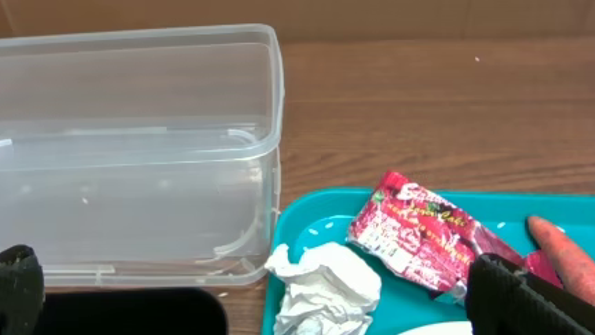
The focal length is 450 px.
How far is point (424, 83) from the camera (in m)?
0.497
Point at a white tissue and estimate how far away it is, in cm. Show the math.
Pixel: (332, 283)
Opposite edges: (283, 301), (376, 301)
Size in pixels = 376 - 283 = 93 px
True size ≈ 5.0 cm
Depth = focal length · true size / size in pixels = 450 · 5.0 / 93 = 24.2 cm
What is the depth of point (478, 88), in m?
0.481
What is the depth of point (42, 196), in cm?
26.6
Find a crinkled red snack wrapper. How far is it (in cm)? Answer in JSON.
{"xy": [412, 228], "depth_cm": 29.2}
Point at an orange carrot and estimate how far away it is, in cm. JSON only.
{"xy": [587, 281], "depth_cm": 24.8}
